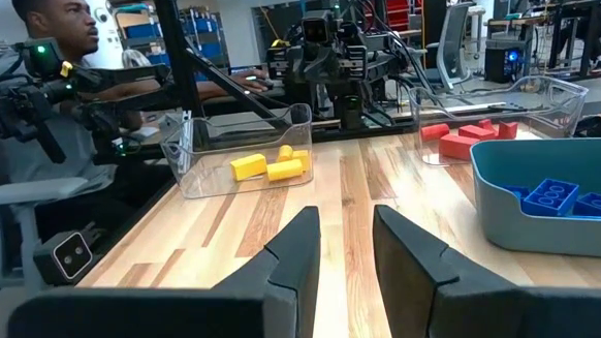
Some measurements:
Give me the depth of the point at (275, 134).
79.7 centimetres.
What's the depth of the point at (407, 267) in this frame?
7.4 centimetres.
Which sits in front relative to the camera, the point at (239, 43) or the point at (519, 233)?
The point at (519, 233).
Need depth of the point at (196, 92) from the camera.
75.4 centimetres.
